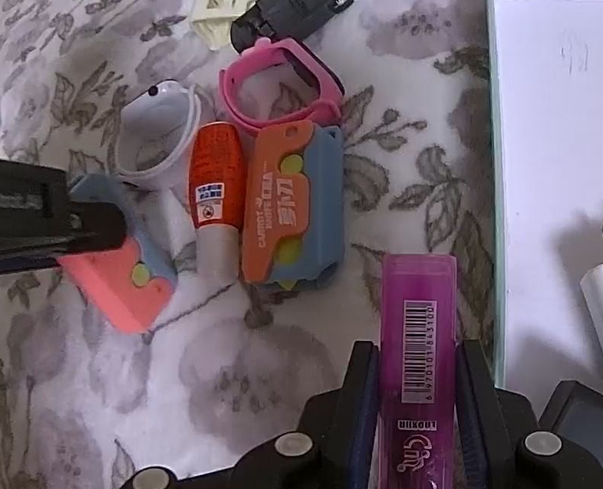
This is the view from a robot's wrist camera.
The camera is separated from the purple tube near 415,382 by 11 centimeters.
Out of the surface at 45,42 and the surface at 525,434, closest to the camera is the surface at 525,434.
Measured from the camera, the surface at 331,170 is 19 centimeters away.
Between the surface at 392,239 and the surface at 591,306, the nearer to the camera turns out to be the surface at 591,306.
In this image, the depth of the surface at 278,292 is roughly 19 centimeters.
